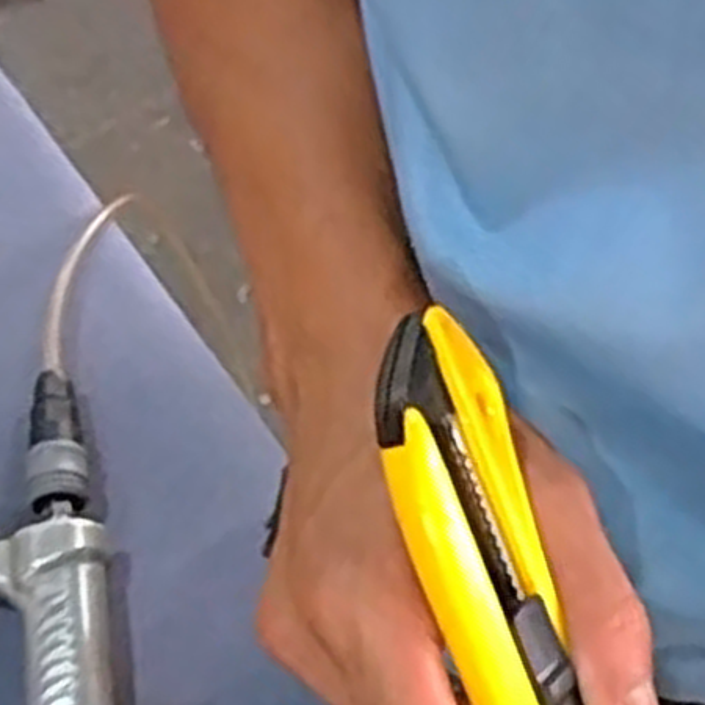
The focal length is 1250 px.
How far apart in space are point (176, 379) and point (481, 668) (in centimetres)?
40.9

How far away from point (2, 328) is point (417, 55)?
420 mm

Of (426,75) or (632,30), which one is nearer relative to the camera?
(632,30)

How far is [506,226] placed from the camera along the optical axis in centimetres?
30.5

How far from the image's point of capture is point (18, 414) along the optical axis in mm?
617

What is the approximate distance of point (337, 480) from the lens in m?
0.29

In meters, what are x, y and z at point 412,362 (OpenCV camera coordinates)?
(0.013, 0.002, 0.266)

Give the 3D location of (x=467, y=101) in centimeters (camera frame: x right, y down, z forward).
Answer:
(2.5, -5.5, 27.8)

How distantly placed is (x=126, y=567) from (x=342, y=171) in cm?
29.1

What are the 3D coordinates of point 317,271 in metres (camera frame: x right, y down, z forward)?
(-0.009, -0.021, 0.333)

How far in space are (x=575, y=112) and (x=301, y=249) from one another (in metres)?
0.10

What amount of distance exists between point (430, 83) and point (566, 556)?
0.361ft

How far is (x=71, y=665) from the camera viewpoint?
20.32 inches

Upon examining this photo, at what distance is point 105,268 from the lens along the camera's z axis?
0.67 metres

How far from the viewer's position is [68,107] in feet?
5.77

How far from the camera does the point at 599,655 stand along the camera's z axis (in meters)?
0.27

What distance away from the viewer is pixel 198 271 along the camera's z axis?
158.6cm

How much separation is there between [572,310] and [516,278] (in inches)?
0.62

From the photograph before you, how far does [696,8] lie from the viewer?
0.23 metres
